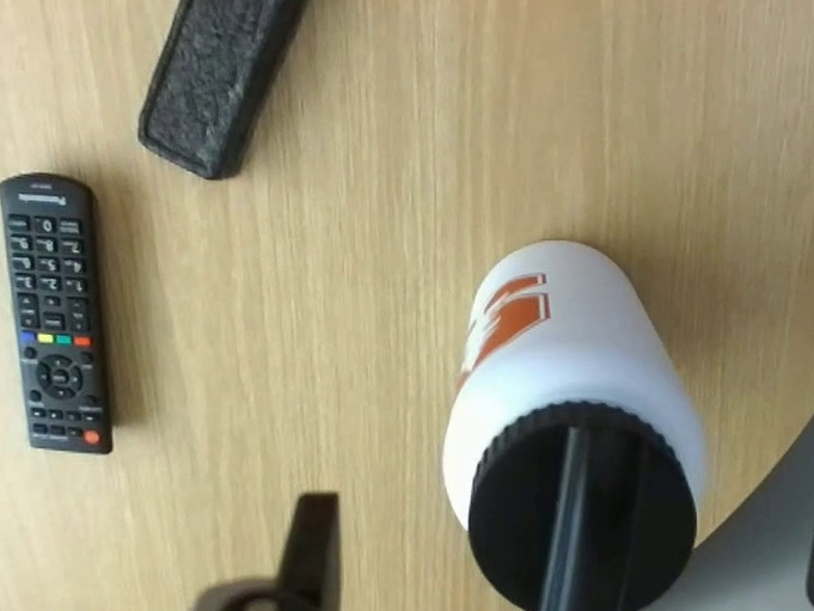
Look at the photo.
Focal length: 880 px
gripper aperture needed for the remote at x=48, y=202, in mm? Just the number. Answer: 48
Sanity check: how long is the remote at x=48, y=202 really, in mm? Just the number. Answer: 154
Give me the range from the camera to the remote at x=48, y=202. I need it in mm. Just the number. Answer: 460
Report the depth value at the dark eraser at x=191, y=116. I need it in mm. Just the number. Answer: 432
